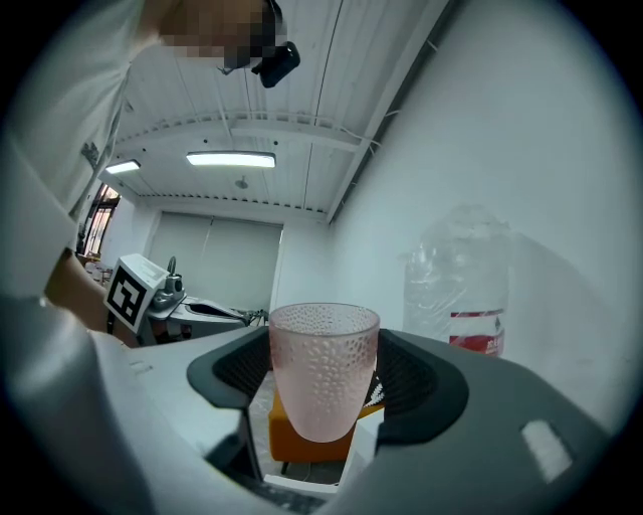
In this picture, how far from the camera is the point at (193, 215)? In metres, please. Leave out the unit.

2.90

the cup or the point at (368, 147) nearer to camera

cup

